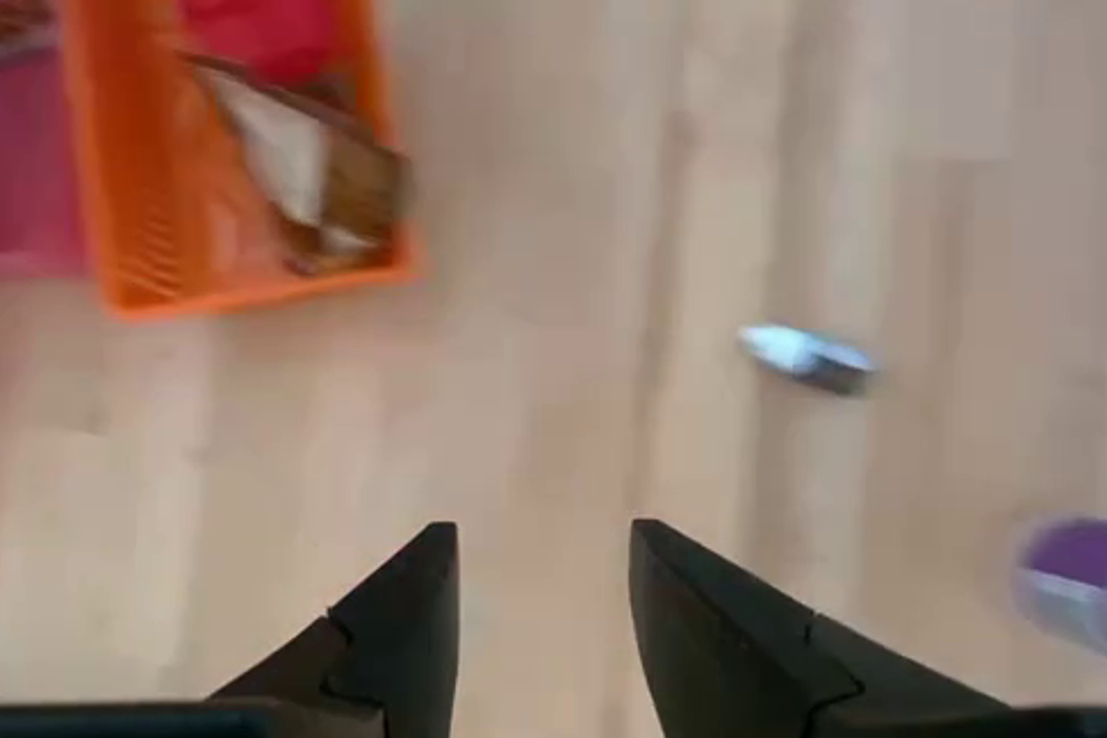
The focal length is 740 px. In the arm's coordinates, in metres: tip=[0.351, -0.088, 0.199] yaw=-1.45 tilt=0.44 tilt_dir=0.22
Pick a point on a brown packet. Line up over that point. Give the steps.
Brown packet: at (331, 178)
Going straight down, the gripper lands at: (521, 503)
Offset right in the image ≈ -0.061 m
Offset up in the image ≈ 0.106 m
Image right, in the arm's axes = (cos(yaw), sin(yaw)) = (cos(-1.45), sin(-1.45)) = (0.121, -0.993)
Image up, in the arm's axes = (-sin(yaw), cos(yaw)) = (0.993, 0.121)
Move = offset right * image right + offset up * image up = -0.061 * (0.121, -0.993) + 0.106 * (0.993, 0.121) = (0.098, 0.073) m
New position = tip + move = (0.351, -0.088) + (0.098, 0.073) = (0.449, -0.015) m
Distance to move = sqrt(0.098^2 + 0.073^2) = 0.122 m
Already lined up (within 0.02 m)? 0.122 >= 0.02, so no
